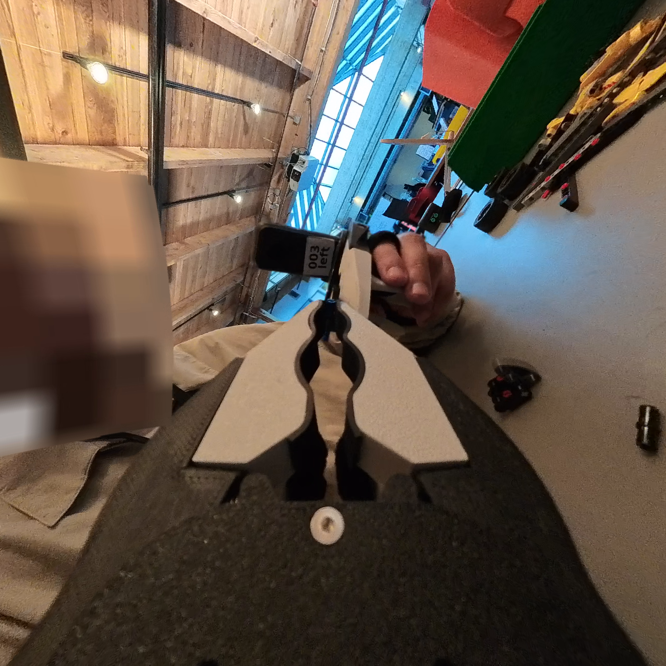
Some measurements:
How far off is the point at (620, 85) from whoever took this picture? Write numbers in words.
twenty-five centimetres
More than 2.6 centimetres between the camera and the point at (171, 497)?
yes
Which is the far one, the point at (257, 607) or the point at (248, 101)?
the point at (248, 101)
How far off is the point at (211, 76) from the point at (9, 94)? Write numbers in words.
two hundred seventy-six centimetres
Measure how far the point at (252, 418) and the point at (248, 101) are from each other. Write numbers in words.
five hundred ten centimetres
